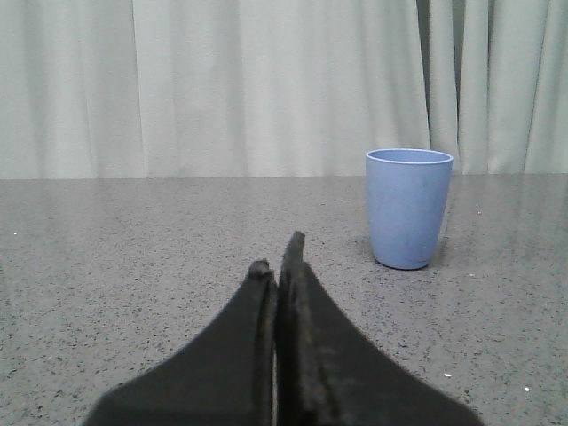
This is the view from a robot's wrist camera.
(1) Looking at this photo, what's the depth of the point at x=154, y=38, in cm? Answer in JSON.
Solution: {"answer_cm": 72.5}
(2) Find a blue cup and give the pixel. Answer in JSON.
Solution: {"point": [407, 209]}
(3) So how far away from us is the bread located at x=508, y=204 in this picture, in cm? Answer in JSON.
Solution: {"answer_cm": null}
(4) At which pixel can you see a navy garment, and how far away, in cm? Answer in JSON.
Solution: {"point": null, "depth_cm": null}
